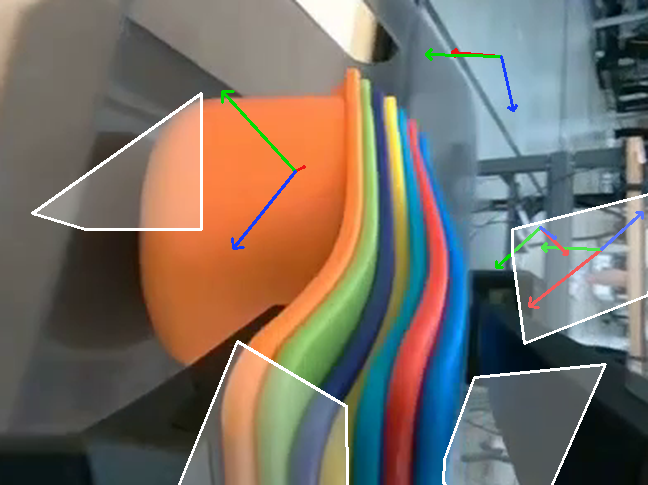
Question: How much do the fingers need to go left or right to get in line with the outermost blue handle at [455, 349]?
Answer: right: 0.4 in

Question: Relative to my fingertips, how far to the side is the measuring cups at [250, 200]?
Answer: left: 1.1 in

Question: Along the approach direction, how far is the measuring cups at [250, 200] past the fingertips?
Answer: 0.8 in

